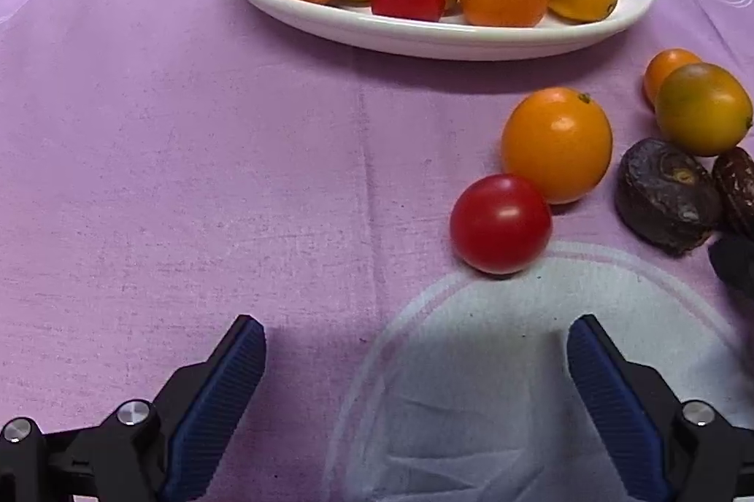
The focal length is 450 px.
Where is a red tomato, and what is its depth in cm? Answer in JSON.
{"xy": [501, 223], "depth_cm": 12.2}
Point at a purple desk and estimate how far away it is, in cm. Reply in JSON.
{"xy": [131, 163], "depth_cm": 15.3}
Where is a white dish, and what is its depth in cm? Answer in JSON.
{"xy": [306, 13], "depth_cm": 15.6}
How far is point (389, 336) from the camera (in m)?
0.13
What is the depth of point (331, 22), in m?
0.16
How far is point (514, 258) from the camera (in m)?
0.12
